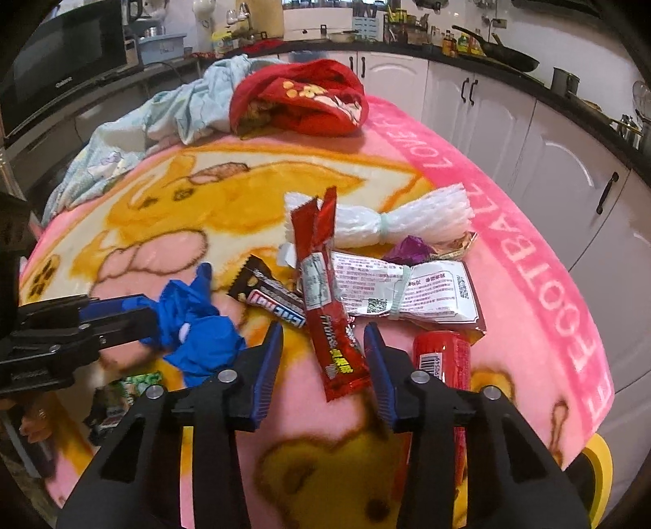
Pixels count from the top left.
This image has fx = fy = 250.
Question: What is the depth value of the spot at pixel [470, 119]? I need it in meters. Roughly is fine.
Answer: 0.81 meters from the camera.

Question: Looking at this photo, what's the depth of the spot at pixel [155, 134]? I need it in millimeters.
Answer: Looks like 342 millimeters.

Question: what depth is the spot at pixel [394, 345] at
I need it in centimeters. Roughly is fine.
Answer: Depth: 14 centimeters.

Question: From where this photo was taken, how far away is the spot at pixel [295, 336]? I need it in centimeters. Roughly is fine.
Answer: Somewhere near 15 centimeters.

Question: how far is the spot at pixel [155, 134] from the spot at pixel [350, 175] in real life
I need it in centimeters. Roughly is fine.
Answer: Somewhere around 38 centimeters.

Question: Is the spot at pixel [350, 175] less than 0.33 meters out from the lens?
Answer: yes

